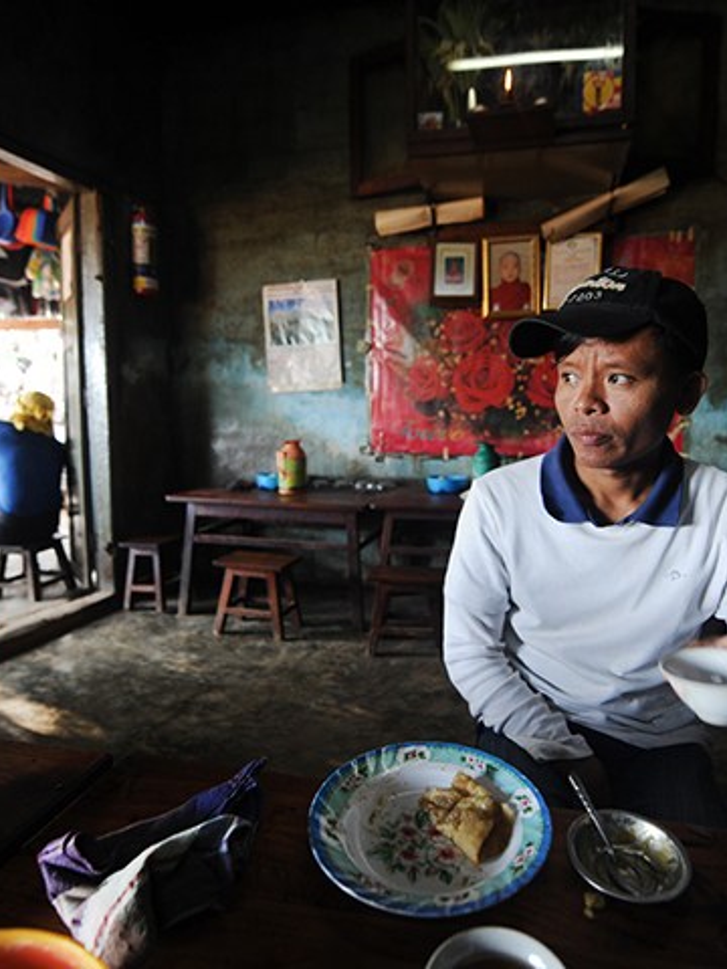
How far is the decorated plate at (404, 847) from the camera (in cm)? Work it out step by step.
Edges: (308, 829), (553, 829)
Real size parallel to the image plane ≈ 37.4 cm
Size in the image = 553 − 308 = 245 px
Focal length ≈ 610 px
Depth = focal length × real size ÷ size in the image = 610 × 37.4 ÷ 245 = 93.1 cm
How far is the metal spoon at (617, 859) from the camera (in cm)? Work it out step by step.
Edges: (567, 781), (650, 878)
Real size parallel to the image plane ≈ 18.8 cm
Size in the image = √((650 − 567)² + (878 − 781)²) = 128 px
Depth = focal length × real size ÷ size in the image = 610 × 18.8 ÷ 128 = 89.6 cm
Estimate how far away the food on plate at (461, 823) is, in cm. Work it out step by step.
Edges: (432, 788), (503, 850)
Real size parallel to the image plane ≈ 14.8 cm
Size in the image = √((503 − 432)² + (850 − 788)²) = 94 px
Depth = focal length × real size ÷ size in the image = 610 × 14.8 ÷ 94 = 96.0 cm
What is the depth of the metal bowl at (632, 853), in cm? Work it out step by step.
Edges: (565, 839), (692, 875)
Real size parallel to the image plane ≈ 19.6 cm
Size in the image = √((692 − 565)² + (875 − 839)²) = 132 px
Depth = focal length × real size ÷ size in the image = 610 × 19.6 ÷ 132 = 90.6 cm
